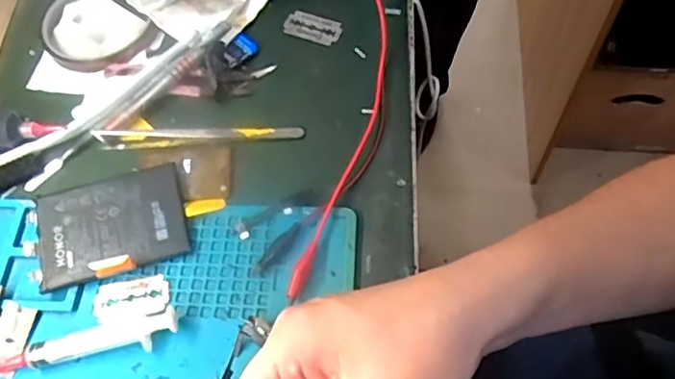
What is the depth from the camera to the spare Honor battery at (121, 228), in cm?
36.1
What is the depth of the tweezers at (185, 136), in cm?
39.3
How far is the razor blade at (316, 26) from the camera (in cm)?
43.6
